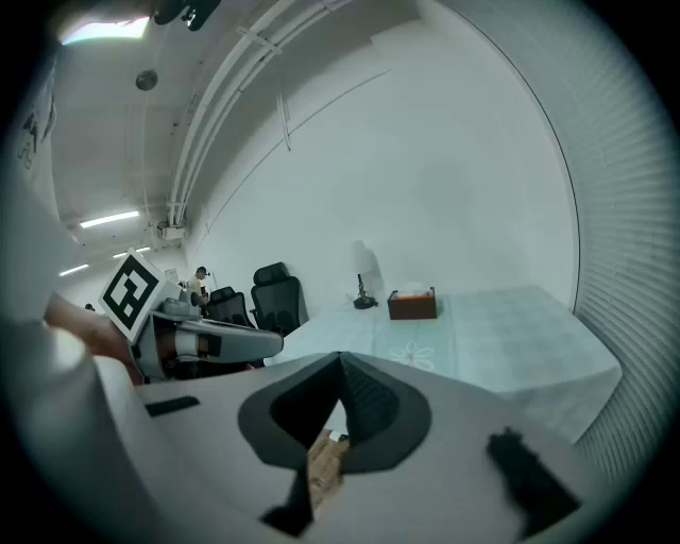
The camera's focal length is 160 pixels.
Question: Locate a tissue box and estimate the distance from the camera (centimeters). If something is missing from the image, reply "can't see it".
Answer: column 413, row 304, 62.1cm

